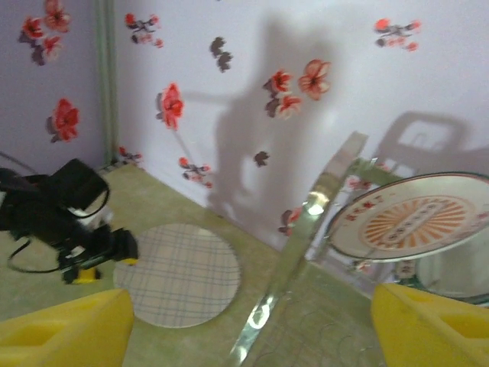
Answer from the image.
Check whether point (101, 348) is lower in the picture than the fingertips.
yes
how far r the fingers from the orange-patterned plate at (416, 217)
295 mm
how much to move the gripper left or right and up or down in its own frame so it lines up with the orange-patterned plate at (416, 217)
184 mm right, 96 mm down
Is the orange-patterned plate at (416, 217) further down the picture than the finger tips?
no
